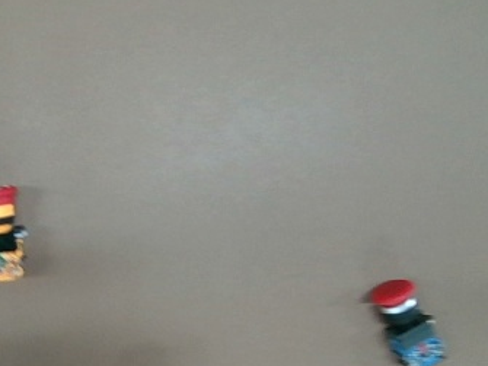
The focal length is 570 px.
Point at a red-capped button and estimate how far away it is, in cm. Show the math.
Pixel: (391, 293)
Edge pixels: (372, 300), (413, 286)
Span in pixels = √((413 - 372)² + (300 - 286)²) = 43 px
Actual span ≈ 3.7 cm
Distance from the camera = focal length × actual span / span in pixels = 570 × 3.7 / 43 = 49.0 cm
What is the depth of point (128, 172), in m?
0.49
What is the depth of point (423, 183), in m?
0.51
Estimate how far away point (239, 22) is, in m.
0.48
